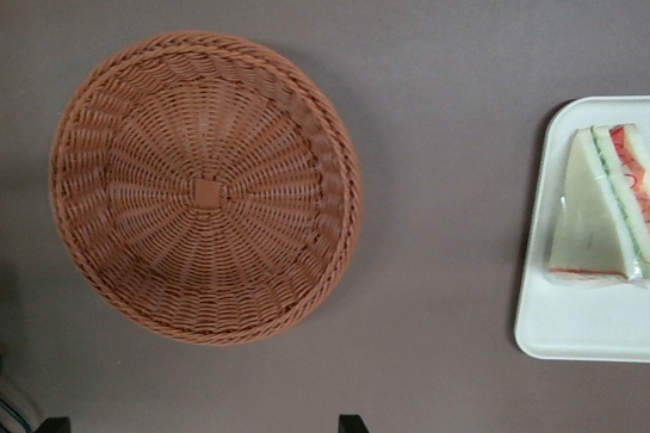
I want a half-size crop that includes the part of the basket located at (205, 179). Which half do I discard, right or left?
right
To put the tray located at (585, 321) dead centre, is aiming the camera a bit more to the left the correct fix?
no
